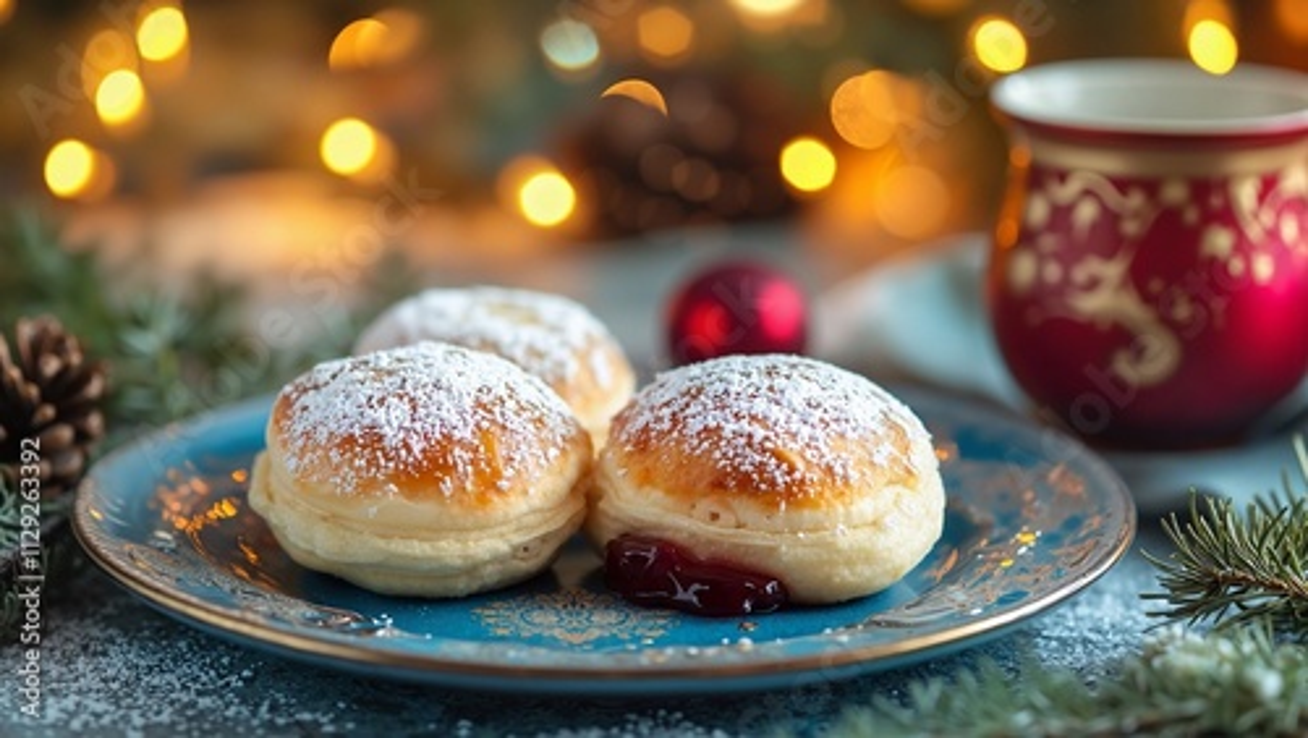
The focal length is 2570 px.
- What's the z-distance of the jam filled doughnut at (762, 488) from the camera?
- 0.569 metres.
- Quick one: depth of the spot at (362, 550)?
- 0.574 metres.
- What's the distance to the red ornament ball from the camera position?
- 0.786 metres.
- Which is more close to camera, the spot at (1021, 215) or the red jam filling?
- The red jam filling.
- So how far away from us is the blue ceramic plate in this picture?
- 0.578 metres.
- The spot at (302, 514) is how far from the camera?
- 0.583 metres.
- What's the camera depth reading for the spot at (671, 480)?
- 0.578 metres.
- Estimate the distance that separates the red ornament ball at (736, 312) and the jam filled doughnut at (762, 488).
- 0.222 metres.
